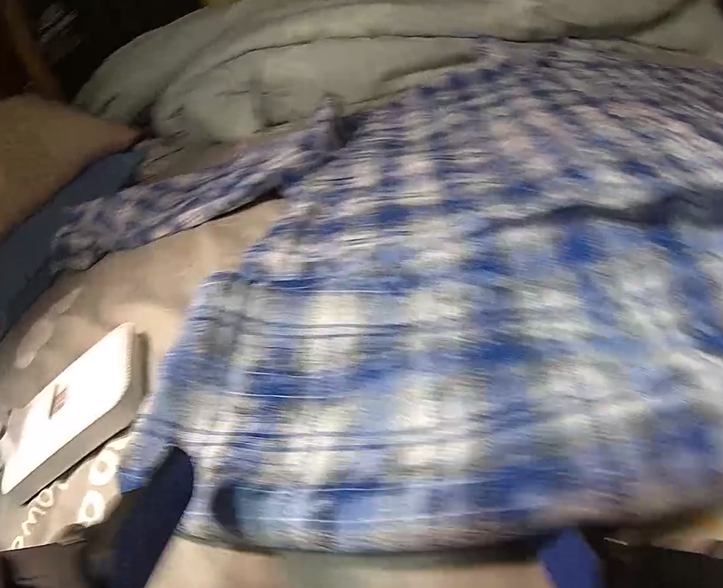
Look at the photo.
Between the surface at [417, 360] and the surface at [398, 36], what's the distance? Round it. roughly 55 cm
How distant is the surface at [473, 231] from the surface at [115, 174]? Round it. I get 76 cm.
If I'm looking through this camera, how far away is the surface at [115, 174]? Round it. Its depth is about 67 cm.
